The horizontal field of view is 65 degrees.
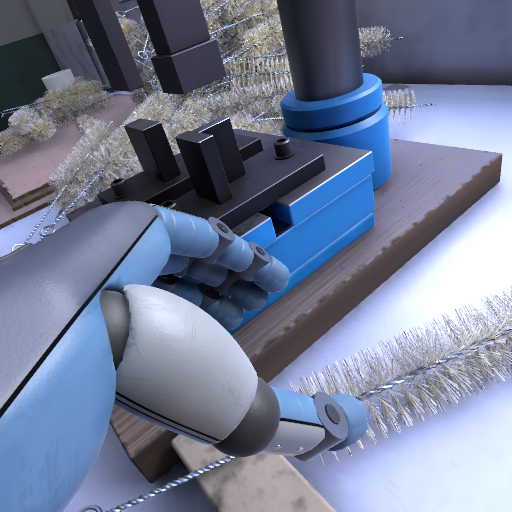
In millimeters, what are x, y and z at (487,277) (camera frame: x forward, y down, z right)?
(245, 13, 141)

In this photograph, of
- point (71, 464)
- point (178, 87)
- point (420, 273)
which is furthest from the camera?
point (420, 273)

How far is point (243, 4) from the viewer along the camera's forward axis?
1.839 feet

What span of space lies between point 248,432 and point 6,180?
0.696 m

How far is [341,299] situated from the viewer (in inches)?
9.45

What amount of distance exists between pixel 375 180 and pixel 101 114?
0.760 m

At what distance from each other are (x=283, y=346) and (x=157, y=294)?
0.148 m

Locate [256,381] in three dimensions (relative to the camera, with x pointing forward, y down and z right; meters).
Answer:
(0.093, 0.029, 0.000)

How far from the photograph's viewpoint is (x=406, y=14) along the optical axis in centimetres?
54.0

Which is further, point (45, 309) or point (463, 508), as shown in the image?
point (463, 508)

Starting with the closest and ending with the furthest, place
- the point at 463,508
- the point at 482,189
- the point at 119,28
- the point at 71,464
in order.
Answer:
1. the point at 71,464
2. the point at 463,508
3. the point at 119,28
4. the point at 482,189

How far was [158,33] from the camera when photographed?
0.572 ft

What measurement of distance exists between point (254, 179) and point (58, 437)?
7.22 inches

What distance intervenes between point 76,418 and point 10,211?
58.4cm

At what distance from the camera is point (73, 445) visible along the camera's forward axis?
2.45 inches

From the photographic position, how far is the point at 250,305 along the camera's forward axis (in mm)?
176

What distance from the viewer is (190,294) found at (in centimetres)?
17.1

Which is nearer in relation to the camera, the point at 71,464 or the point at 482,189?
the point at 71,464

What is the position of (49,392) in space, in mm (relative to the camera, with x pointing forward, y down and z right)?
(59, 20, -30)

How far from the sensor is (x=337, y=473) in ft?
0.579

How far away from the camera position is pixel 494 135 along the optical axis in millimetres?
387

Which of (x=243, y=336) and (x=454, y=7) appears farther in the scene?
(x=454, y=7)

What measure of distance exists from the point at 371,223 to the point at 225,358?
205 mm
